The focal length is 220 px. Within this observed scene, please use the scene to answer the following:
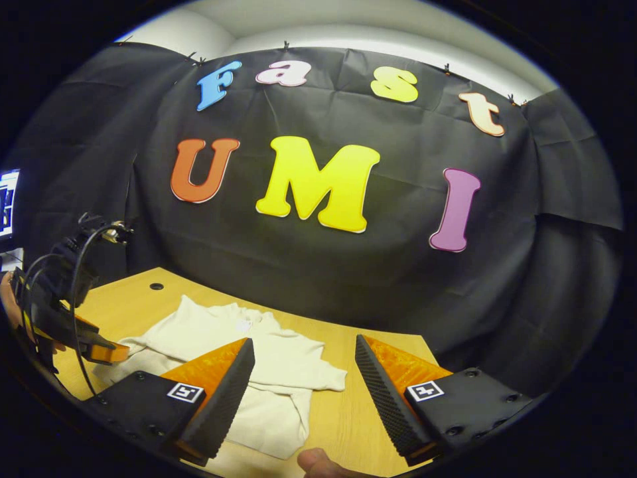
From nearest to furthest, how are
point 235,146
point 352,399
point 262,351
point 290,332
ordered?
point 352,399
point 262,351
point 290,332
point 235,146

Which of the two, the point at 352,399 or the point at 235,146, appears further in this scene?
the point at 235,146

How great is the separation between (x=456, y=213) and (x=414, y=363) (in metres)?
0.71

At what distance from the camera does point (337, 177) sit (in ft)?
2.15

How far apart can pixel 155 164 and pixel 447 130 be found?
3.959 ft

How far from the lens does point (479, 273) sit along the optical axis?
64.1cm

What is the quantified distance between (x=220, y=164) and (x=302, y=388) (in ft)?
2.66

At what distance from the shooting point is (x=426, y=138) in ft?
2.01

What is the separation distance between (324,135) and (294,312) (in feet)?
2.35

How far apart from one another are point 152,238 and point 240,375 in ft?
3.11

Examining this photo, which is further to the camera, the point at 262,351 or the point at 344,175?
the point at 344,175

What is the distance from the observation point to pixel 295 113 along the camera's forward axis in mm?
641

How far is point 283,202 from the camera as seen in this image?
682 mm

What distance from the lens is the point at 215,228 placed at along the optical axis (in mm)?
711

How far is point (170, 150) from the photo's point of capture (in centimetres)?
67.2

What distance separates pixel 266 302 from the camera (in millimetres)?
736

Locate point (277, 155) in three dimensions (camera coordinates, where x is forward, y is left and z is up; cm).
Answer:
(66.4, 13.5, 32.2)

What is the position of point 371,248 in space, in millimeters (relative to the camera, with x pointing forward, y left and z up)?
(672, -171, -35)

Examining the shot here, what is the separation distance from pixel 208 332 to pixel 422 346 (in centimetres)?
70.1

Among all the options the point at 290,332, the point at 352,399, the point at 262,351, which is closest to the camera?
the point at 352,399

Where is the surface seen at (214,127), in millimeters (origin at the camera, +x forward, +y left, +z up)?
(656, 399, 505)

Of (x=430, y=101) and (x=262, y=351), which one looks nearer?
(x=262, y=351)

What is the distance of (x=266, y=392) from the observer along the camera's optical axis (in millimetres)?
306
